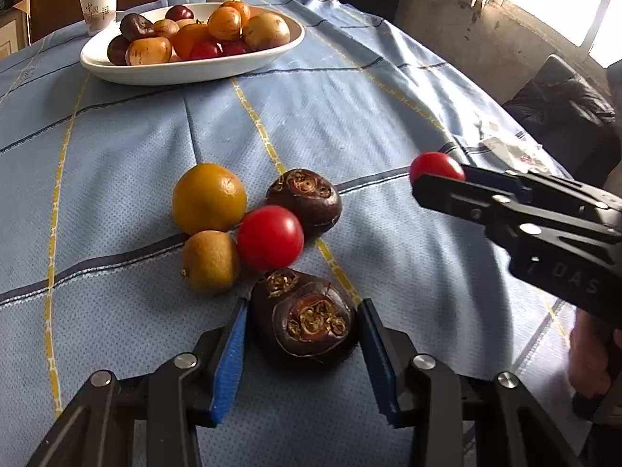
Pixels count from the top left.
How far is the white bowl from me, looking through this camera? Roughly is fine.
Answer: Approx. 194 mm.
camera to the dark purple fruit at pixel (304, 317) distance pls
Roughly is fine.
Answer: Approx. 107 mm.
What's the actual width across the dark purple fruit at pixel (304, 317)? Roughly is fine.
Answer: Approx. 41 mm.
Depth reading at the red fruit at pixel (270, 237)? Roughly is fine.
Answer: Approx. 123 mm.
